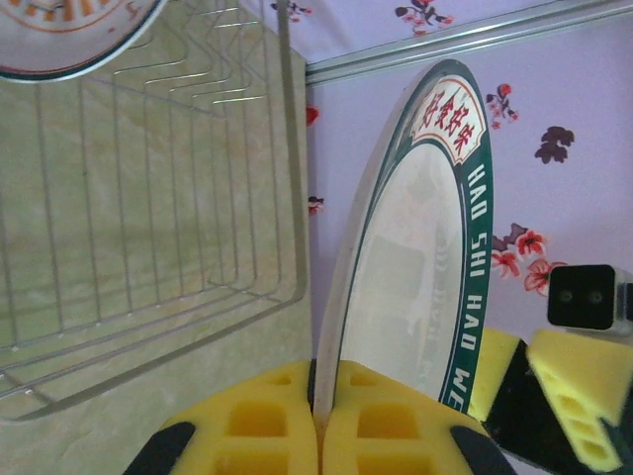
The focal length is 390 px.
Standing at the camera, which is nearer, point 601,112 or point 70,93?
point 70,93

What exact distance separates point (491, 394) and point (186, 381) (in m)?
0.32

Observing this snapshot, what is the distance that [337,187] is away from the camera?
731mm

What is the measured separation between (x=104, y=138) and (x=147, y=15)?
0.17 meters

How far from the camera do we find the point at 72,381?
311 millimetres

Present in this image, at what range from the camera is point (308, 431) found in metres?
0.06

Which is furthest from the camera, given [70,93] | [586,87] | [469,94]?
[586,87]

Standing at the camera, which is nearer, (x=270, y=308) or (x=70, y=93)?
(x=70, y=93)

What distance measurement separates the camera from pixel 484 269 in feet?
0.69

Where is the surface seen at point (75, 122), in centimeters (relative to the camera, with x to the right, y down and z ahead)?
(-20.0, -9.6, 32.0)

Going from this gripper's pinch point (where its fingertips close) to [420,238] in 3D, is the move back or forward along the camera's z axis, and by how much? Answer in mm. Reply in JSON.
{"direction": "forward", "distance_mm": 78}

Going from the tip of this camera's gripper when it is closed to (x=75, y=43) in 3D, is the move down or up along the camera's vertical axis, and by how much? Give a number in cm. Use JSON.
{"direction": "up", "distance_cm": 13.1}

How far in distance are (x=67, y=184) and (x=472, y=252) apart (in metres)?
0.31

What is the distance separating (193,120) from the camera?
44.3 cm

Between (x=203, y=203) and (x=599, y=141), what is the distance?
1.829 ft

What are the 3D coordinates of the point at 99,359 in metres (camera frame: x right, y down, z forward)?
(-0.187, 0.106, 0.332)

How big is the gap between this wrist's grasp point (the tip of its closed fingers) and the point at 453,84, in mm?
105

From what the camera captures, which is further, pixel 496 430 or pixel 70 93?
pixel 70 93

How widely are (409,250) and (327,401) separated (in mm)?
110

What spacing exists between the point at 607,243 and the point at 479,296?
1.553ft

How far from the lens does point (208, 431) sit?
2.39 inches

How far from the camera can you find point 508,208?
1.991 ft

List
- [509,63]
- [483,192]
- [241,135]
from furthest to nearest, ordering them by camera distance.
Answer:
1. [509,63]
2. [241,135]
3. [483,192]

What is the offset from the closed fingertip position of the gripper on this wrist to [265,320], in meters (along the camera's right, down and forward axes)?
(-0.075, 0.090, 0.468)

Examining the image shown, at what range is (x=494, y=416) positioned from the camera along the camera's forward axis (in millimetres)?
230

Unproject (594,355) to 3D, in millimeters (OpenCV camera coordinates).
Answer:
(118, 50, 163)

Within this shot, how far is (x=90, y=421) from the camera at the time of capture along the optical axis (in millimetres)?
324
